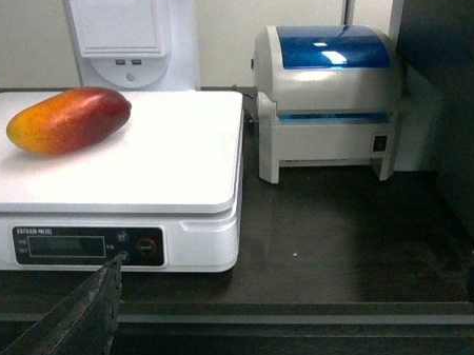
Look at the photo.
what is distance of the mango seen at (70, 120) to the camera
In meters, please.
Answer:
0.404 m.
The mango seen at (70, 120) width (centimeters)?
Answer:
5.8 cm.
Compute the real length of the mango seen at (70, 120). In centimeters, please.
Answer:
11.5 cm.
